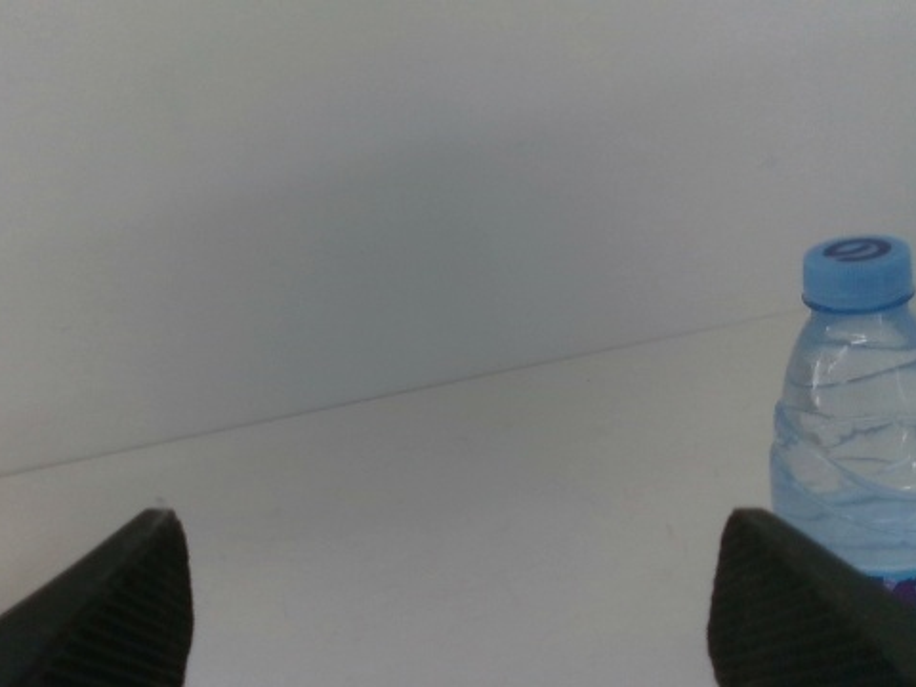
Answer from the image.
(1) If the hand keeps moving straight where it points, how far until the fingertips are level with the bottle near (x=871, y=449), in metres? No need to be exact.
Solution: 0.15
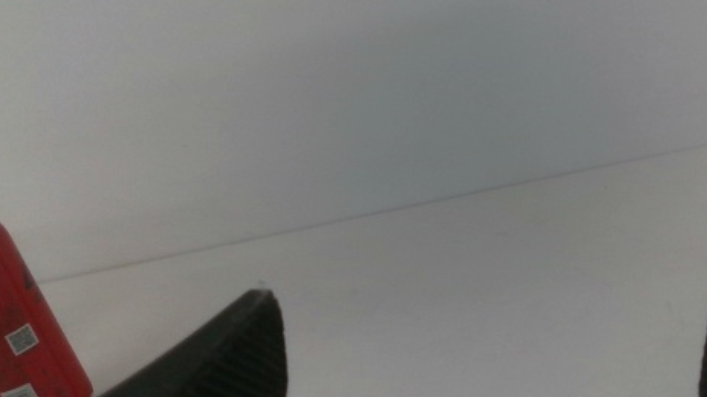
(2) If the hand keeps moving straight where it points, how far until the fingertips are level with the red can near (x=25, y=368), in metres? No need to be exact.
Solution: 0.27
